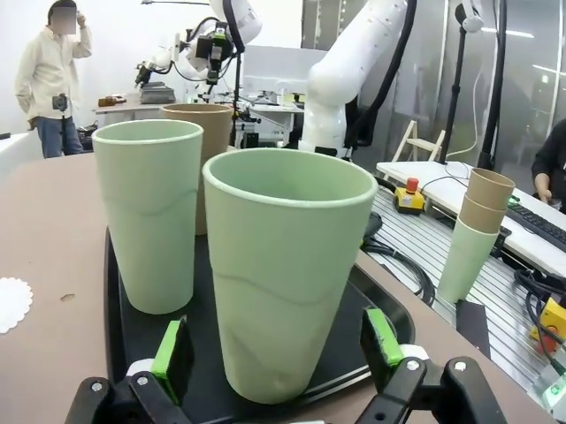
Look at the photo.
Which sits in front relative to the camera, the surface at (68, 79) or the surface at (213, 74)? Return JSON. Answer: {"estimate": "surface at (213, 74)"}
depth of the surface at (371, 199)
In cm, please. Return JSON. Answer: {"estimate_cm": 14.0}
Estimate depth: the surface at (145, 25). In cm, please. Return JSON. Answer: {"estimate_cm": 235.0}
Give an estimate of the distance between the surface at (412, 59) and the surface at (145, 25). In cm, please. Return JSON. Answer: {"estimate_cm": 260.1}
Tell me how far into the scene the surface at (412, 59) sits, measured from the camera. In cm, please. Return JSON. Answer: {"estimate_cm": 281.0}
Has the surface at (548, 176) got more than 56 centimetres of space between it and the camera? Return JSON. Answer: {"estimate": true}
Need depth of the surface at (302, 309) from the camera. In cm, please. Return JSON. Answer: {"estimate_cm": 15.1}
